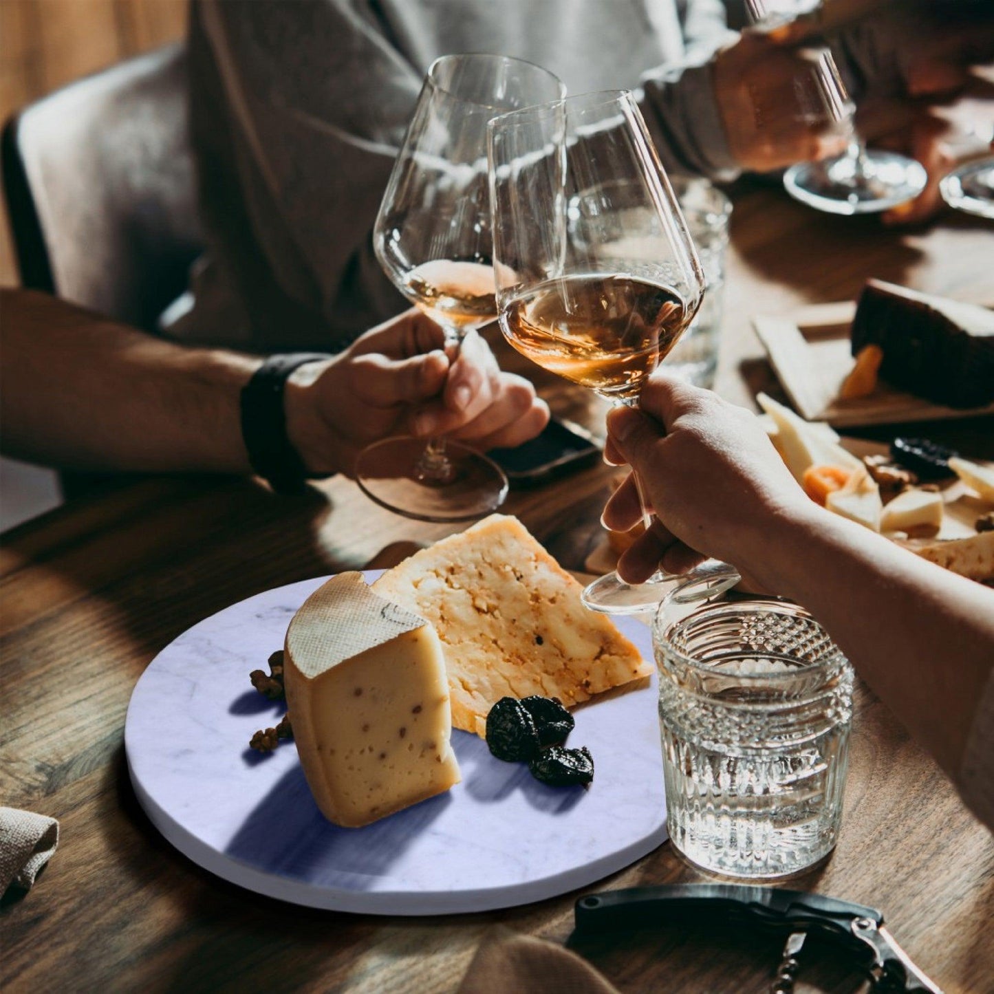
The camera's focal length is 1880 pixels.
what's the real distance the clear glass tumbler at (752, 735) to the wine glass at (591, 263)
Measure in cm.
Roughly 22.3 cm in a straight line.
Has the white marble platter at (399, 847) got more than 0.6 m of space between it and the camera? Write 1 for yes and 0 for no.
1
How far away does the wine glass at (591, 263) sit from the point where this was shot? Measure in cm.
Its depth is about 83.4 cm.
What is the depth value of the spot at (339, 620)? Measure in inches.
The camera is 31.7 in from the spot at (339, 620).
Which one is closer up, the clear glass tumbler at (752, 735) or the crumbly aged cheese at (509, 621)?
Going with the clear glass tumbler.
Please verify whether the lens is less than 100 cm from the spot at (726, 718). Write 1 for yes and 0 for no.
1
